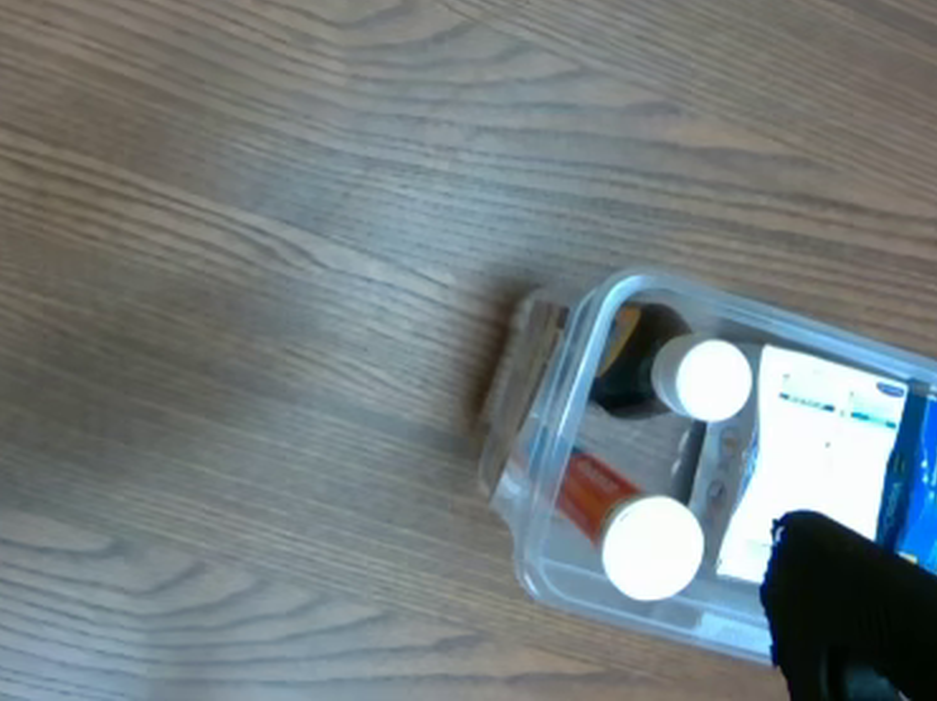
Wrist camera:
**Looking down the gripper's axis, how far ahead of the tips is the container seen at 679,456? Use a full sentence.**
The axial distance from the jaws to the container seen at 679,456 is 0.26 meters.

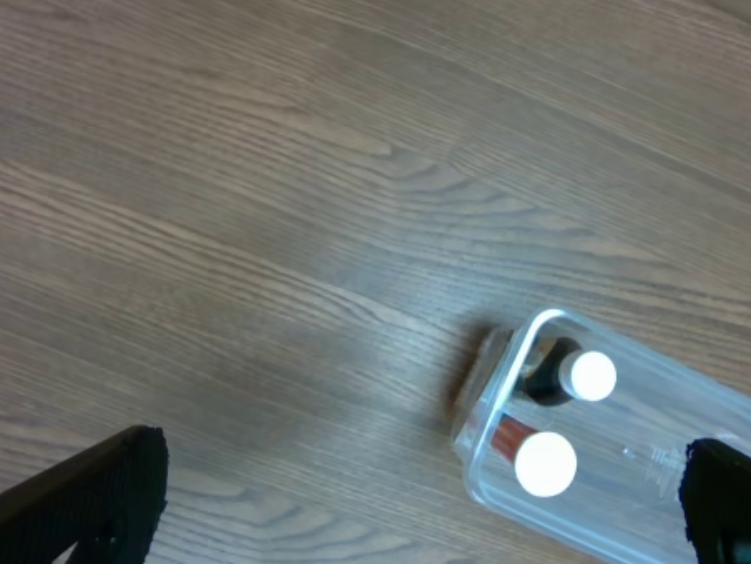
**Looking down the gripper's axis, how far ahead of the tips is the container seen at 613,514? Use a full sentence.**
The axial distance from the jaws to the container seen at 613,514 is 0.24 meters.

